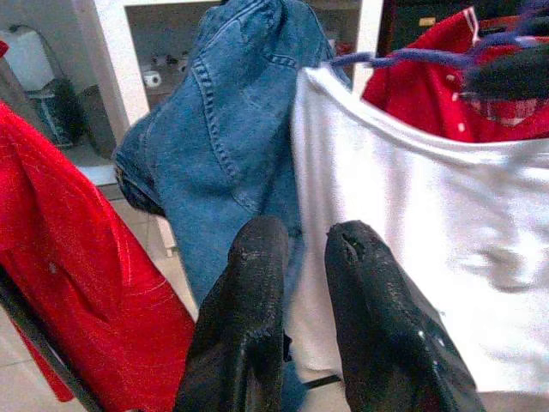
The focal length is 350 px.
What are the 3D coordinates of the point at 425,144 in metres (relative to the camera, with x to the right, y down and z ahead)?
(0.114, -0.047, 0.266)

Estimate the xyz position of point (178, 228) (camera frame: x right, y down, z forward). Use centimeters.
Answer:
(-7.6, 1.7, 26.7)

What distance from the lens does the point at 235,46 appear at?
262 millimetres

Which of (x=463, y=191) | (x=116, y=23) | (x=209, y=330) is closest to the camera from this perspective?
(x=209, y=330)

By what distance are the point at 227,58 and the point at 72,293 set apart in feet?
0.887

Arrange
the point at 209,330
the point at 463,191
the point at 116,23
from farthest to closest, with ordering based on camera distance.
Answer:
the point at 116,23, the point at 463,191, the point at 209,330

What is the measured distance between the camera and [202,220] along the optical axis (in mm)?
274

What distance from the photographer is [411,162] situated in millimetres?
272

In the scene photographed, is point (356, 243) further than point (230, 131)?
No

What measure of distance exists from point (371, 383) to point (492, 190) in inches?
9.33

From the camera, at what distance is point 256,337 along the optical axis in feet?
0.196

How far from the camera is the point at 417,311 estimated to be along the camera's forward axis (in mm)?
62

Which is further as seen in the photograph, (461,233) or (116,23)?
(116,23)

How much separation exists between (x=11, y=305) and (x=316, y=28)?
424mm

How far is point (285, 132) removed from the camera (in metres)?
0.293

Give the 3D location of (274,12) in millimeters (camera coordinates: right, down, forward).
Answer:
(-1, -151, 267)

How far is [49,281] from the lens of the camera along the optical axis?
0.353m

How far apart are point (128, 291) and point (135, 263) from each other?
2.9cm

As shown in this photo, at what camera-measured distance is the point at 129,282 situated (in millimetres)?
276

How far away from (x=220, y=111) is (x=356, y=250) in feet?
0.714

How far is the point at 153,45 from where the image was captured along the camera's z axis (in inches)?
33.31

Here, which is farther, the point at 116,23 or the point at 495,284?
the point at 116,23

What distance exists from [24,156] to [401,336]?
0.896 feet
